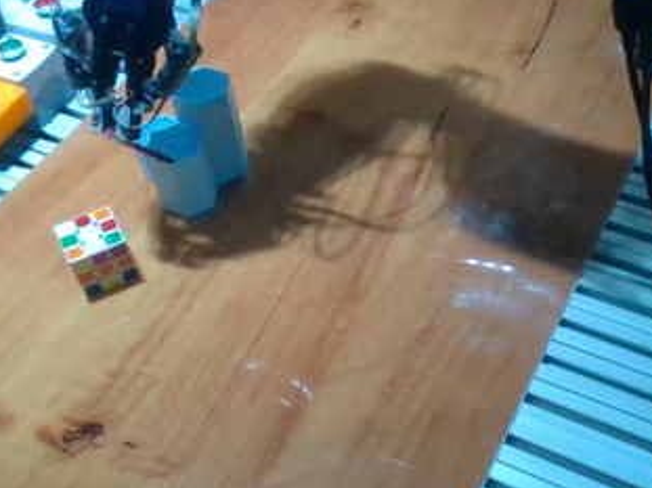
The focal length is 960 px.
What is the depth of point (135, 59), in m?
0.829
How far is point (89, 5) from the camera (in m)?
0.837
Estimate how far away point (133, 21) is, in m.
0.822
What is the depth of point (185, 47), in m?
0.819
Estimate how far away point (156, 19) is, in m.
0.822
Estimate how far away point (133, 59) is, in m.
0.829
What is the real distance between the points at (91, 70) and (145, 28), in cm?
7.4
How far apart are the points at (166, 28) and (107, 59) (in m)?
0.065
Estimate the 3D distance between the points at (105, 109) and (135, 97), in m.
0.042
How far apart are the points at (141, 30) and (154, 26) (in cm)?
1.3
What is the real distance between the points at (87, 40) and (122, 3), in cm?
6.3
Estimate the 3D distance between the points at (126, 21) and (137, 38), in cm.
1.6
